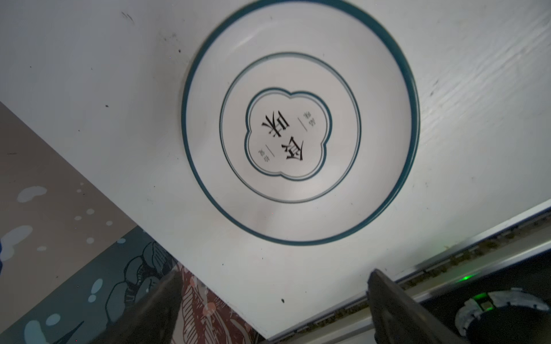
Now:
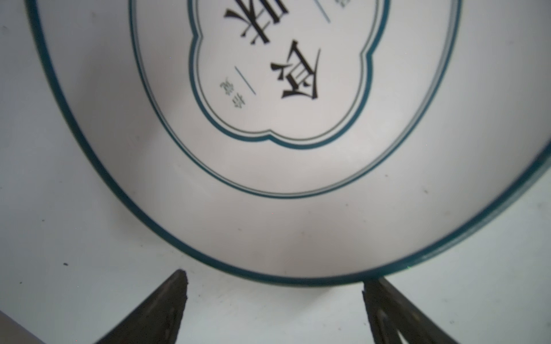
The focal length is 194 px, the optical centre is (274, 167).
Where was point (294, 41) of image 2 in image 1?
moved
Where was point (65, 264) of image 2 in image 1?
[107, 104]
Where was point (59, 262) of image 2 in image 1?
[103, 103]
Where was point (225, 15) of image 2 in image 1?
moved
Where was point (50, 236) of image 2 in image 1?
[97, 81]
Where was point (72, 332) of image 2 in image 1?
[113, 169]
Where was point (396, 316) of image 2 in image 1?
on the gripper
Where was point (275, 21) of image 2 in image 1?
moved
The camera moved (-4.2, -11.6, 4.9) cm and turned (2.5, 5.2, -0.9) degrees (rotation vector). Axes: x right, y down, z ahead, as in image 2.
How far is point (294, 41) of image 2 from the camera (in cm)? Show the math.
Match in image 1: it moved, so can't triangulate
Estimated depth ≈ 7.5 cm
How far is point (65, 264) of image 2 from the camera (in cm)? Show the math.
Match in image 1: (107, 104)
Lens distortion: small, but non-square pixels can throw off triangulation
Estimated depth ≈ 13.2 cm
